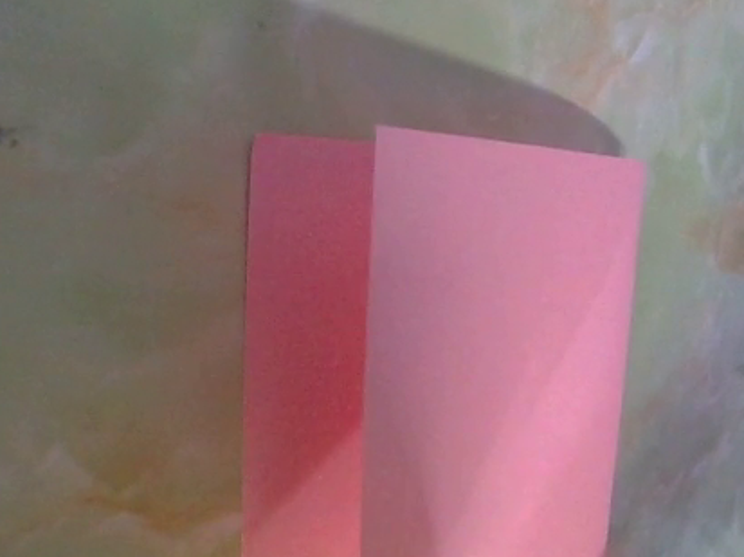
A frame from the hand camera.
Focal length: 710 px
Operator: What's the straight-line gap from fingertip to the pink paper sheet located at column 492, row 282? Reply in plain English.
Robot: The pink paper sheet located at column 492, row 282 lies roughly 49 millimetres from the fingertips.
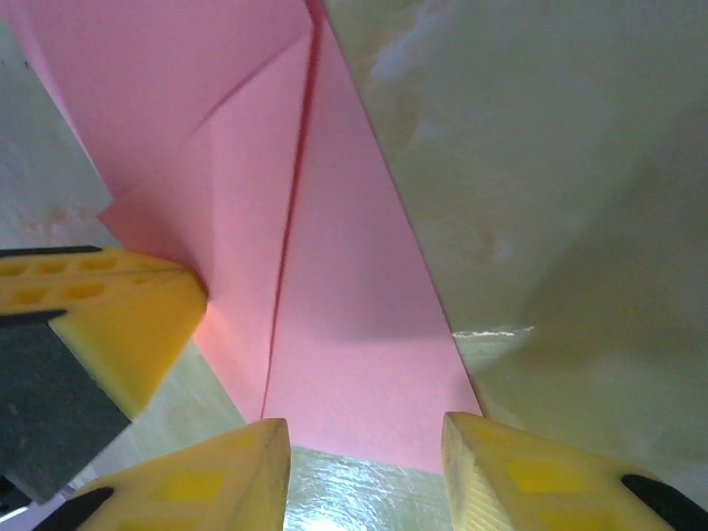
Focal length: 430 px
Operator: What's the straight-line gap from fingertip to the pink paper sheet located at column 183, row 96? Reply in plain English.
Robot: The pink paper sheet located at column 183, row 96 lies roughly 88 millimetres from the fingertips.
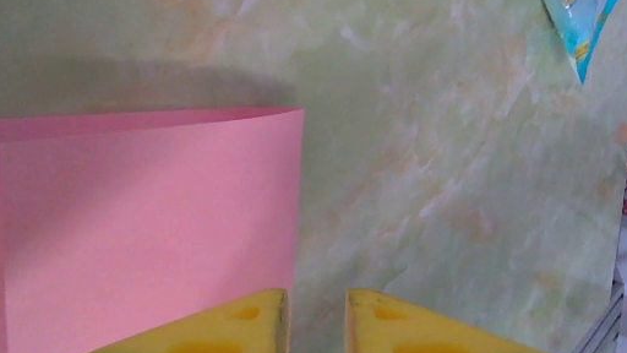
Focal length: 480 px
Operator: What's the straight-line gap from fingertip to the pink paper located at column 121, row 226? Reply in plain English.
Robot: The pink paper located at column 121, row 226 lies roughly 66 millimetres from the fingertips.
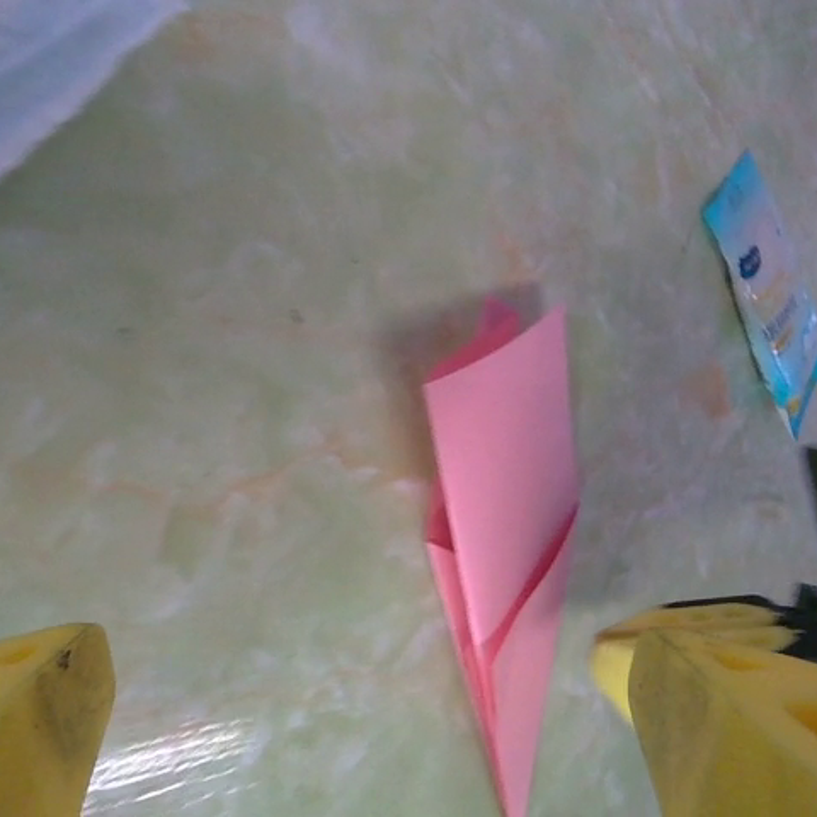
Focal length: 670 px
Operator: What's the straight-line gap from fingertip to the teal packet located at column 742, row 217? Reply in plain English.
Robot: The teal packet located at column 742, row 217 lies roughly 417 millimetres from the fingertips.
